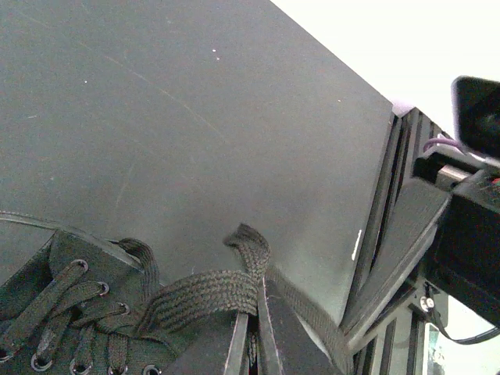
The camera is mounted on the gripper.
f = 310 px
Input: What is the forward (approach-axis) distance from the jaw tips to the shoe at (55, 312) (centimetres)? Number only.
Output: 3.2
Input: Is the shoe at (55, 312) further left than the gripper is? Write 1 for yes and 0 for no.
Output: 1
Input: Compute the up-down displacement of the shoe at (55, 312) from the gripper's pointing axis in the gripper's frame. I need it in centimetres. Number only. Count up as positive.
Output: -4.5
